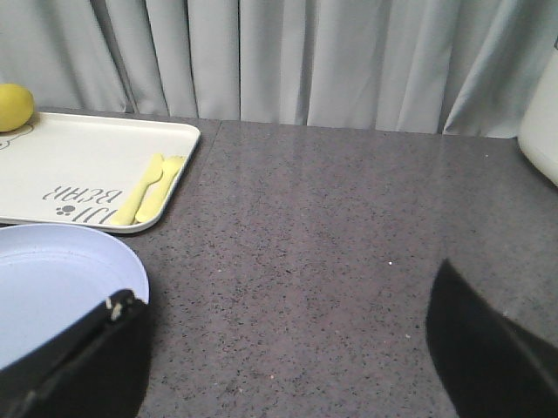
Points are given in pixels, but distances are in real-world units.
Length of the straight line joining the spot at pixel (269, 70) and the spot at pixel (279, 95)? 0.044 meters
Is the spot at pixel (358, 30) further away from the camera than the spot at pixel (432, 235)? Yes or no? Yes
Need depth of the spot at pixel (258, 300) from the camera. 0.390 meters
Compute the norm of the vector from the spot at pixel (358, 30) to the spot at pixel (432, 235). 0.326 meters
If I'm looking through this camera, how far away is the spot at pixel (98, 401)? 0.090 meters
